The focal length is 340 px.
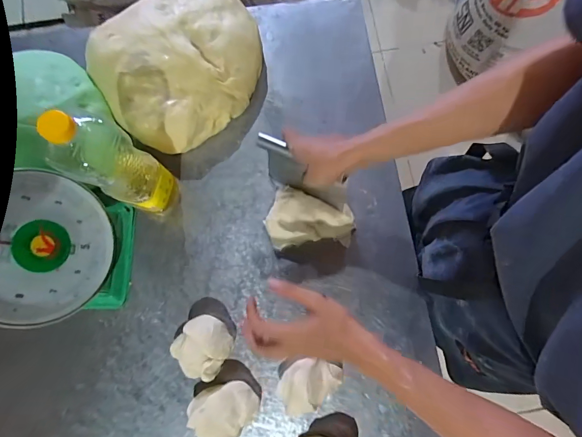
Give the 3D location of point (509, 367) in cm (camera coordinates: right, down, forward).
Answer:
(26.1, 17.7, 40.1)

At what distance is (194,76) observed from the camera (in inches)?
20.68

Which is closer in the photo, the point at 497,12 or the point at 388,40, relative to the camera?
the point at 497,12

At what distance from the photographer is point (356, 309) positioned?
552 millimetres

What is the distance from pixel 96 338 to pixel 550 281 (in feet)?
1.965

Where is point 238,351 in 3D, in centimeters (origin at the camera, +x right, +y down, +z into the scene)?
(-8.3, 21.0, 53.2)

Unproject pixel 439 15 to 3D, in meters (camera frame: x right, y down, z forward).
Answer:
(0.663, -0.902, 1.500)

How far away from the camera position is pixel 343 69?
2.105ft

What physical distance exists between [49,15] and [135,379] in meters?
1.462

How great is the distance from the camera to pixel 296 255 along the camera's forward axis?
1.844 feet

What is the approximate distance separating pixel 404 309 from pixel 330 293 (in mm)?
124

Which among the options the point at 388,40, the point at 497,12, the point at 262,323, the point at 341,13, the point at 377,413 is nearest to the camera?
the point at 262,323

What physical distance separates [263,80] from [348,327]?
0.466 meters

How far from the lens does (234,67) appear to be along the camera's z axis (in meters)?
0.547

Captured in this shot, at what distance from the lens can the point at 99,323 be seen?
1.752 feet

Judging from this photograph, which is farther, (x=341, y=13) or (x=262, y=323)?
(x=341, y=13)

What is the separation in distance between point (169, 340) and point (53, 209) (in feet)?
0.847

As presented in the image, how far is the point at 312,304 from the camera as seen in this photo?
0.395 m

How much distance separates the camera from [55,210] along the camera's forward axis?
1.550ft

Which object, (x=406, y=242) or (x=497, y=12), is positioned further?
(x=497, y=12)

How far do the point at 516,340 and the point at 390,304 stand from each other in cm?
20.1

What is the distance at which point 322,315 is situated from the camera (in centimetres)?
38.5

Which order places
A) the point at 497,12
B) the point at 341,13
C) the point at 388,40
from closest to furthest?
the point at 341,13 → the point at 497,12 → the point at 388,40
